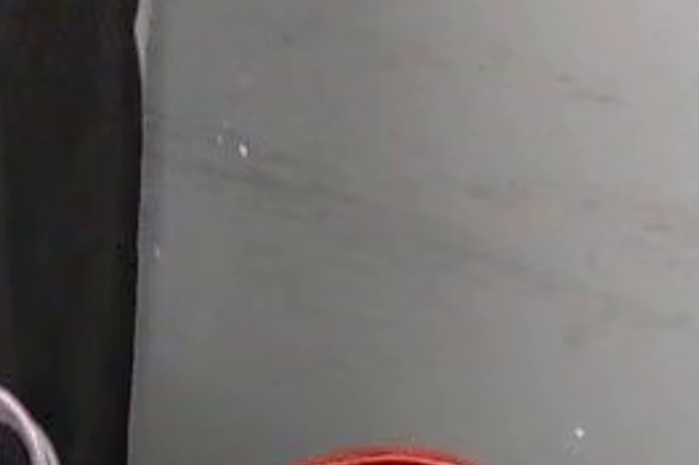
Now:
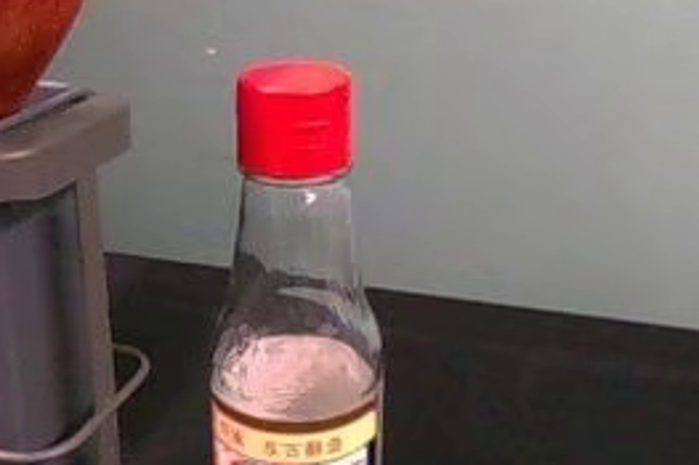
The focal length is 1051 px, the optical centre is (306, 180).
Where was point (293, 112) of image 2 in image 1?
out of view
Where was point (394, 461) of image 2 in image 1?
out of view
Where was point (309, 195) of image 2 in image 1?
out of view
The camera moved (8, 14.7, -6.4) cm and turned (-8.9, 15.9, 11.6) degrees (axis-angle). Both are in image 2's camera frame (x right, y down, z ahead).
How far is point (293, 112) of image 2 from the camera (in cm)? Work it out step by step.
In image 1: out of view, so can't triangulate
Estimated depth ≈ 24.6 cm
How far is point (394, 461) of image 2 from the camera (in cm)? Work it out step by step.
In image 1: out of view, so can't triangulate
Estimated depth ≈ 40.0 cm
